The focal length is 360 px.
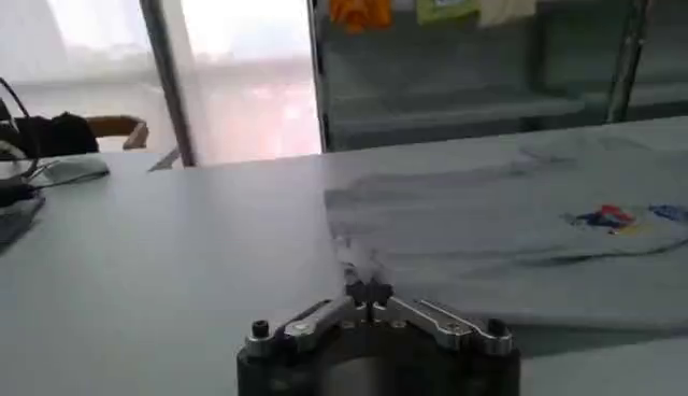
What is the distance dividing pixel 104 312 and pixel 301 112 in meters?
1.50

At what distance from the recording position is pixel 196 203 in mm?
508

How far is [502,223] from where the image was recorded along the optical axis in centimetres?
39.0

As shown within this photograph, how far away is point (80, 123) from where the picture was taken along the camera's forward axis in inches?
58.67

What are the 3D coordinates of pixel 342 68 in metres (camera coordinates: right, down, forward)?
(-0.011, -0.555, 1.465)

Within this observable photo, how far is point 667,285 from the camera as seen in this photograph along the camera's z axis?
0.28 metres

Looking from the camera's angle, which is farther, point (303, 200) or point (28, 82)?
point (28, 82)

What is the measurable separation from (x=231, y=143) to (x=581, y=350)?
5.743ft

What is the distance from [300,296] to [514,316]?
17.1cm

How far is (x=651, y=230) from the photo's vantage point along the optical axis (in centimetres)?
35.1

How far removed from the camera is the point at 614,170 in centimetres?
50.1

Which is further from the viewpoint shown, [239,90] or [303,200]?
[239,90]

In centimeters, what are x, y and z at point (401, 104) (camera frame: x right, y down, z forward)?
(21.7, -37.5, 136.5)

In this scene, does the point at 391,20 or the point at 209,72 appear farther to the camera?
the point at 209,72

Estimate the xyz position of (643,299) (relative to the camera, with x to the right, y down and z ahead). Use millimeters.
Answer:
(227, 74, 268)

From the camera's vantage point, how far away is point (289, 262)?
0.36 metres

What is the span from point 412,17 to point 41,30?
161.6 cm

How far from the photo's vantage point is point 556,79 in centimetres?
147.6

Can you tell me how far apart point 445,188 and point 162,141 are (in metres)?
1.69

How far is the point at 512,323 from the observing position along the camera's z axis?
25.9 cm

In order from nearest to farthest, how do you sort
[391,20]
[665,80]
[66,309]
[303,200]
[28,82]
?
1. [66,309]
2. [303,200]
3. [391,20]
4. [665,80]
5. [28,82]

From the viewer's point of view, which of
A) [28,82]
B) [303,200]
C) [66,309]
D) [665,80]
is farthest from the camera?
[28,82]

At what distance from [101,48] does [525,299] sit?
6.458ft
